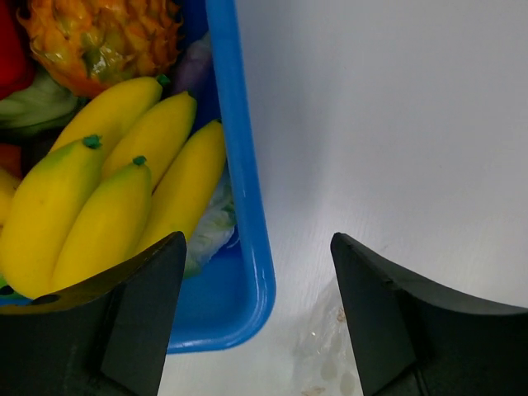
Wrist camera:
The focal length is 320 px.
side-to-side offset of the blue bin @ <243, 190> from fingertips left by 1.1 centimetres
Q: how far are the fingertips from the spiky orange fruit @ <99, 37>? 17.2 centimetres
What advance is still needed to bring the fingertips level with the blue bin @ <243, 190>? 4.9 centimetres
